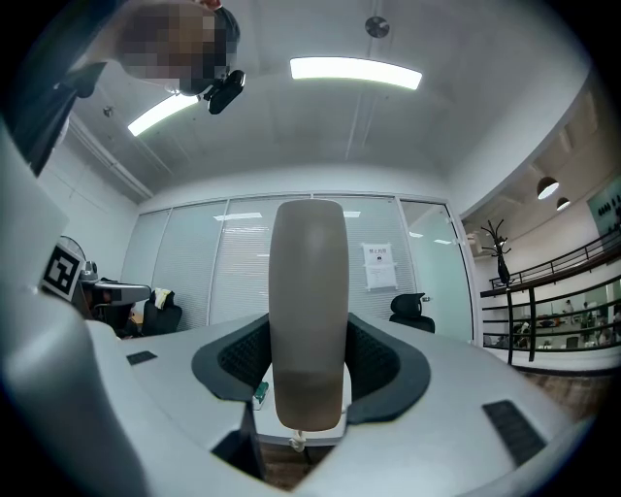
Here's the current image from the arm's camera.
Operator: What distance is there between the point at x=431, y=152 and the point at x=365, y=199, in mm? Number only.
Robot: 1921
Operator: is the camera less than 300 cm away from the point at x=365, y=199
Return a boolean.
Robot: True
